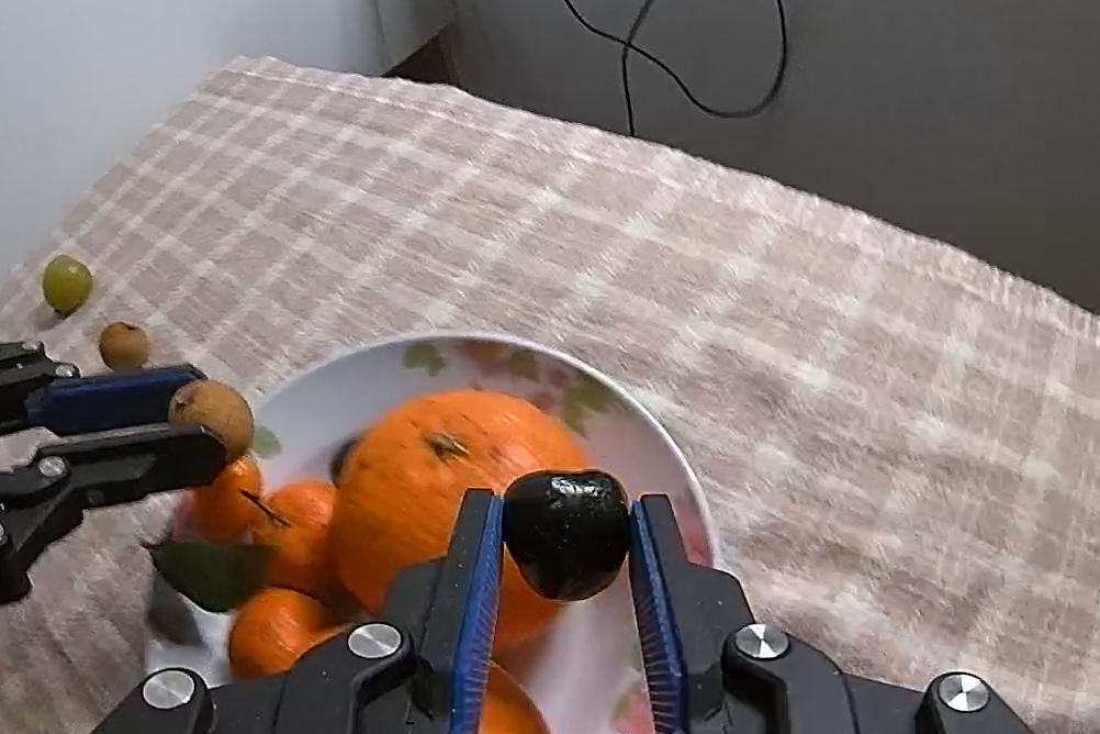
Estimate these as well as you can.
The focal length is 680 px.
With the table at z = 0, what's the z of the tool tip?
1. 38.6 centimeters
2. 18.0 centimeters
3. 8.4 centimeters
3
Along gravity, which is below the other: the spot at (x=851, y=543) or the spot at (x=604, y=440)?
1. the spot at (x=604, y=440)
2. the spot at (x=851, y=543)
2
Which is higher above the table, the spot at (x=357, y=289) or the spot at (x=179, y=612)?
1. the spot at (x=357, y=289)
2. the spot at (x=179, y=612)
2
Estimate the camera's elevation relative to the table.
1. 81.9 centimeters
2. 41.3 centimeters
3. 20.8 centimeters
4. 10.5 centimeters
3
